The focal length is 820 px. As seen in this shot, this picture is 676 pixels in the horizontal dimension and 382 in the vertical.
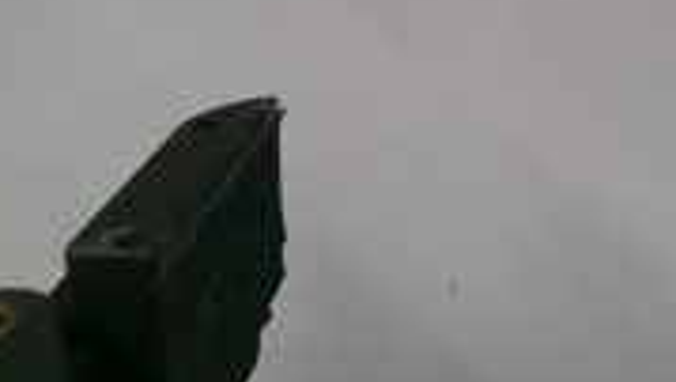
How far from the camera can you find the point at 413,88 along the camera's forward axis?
201 millimetres

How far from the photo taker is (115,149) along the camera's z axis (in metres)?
0.19

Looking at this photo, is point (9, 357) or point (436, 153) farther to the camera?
point (436, 153)

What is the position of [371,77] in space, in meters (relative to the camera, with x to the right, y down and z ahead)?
(0.009, -0.028, 0.203)

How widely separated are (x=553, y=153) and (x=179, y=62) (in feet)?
0.30

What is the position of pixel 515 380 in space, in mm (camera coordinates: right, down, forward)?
(33, 35, 155)

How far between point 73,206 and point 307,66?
0.06 metres

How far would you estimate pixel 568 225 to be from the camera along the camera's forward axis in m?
0.18

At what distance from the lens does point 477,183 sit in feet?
0.60

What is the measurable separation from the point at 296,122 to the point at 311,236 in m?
0.03

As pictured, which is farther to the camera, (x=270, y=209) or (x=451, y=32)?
(x=451, y=32)

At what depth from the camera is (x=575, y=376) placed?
0.510 ft

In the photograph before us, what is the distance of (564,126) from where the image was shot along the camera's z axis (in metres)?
0.20

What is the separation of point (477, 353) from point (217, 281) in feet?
0.29

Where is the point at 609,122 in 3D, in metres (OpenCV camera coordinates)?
(0.068, -0.017, 0.197)

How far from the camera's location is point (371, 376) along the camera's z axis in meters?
0.15

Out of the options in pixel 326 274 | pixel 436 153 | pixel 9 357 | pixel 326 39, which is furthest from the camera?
pixel 326 39

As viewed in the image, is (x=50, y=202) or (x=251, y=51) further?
(x=251, y=51)

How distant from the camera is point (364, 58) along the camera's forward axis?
0.681 ft

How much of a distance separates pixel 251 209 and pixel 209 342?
15mm

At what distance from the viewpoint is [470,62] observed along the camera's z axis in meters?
0.21

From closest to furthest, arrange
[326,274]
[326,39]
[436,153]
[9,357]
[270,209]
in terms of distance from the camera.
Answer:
[9,357], [270,209], [326,274], [436,153], [326,39]
